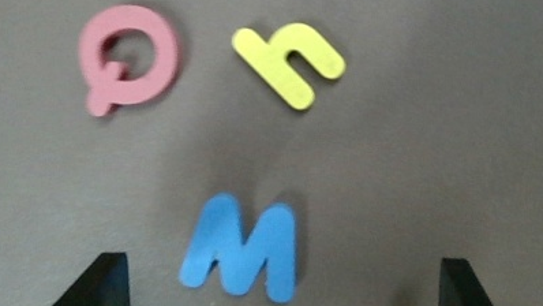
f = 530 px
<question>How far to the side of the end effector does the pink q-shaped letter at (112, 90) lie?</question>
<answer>left by 5.7 cm</answer>
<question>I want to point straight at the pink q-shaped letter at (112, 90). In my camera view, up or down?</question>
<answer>up</answer>
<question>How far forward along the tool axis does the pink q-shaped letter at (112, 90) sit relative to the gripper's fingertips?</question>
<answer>1.4 cm</answer>
